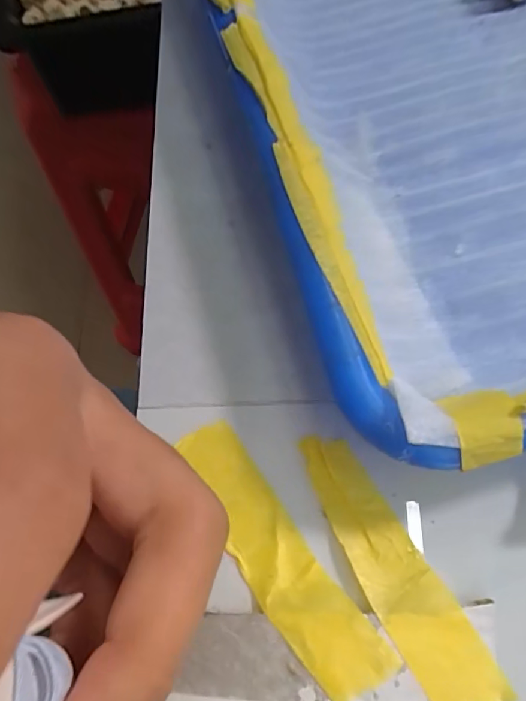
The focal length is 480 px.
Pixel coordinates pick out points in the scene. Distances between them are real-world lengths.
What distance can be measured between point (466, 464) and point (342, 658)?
5.9cm

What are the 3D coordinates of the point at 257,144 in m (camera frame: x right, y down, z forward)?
(0.000, -0.057, 0.158)

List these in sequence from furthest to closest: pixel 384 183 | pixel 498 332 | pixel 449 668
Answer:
pixel 384 183 > pixel 498 332 > pixel 449 668

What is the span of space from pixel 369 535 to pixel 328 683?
0.131 ft

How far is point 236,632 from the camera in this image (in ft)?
0.38

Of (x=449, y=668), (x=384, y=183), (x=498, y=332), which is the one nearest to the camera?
(x=449, y=668)

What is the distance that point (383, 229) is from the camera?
0.17 metres

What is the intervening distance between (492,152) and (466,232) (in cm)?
3.3

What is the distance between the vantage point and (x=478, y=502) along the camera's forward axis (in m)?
0.13

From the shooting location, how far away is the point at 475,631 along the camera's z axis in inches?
4.21

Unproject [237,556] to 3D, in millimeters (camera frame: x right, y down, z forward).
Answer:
(-7, 59, 126)

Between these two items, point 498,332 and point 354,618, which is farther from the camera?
point 498,332

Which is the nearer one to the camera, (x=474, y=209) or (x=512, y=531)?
(x=512, y=531)

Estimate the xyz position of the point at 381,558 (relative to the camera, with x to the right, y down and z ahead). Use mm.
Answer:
(34, 59, 121)

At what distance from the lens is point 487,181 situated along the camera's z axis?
0.17 meters

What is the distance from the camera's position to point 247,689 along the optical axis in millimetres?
107

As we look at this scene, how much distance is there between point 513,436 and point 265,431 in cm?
6.9

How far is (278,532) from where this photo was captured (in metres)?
0.13

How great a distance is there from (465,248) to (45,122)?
22.83 inches

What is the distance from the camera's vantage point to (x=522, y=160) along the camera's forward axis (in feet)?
0.57

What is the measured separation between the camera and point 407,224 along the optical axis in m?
0.17

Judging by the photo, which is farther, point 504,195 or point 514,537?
point 504,195

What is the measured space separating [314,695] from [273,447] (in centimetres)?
6.8
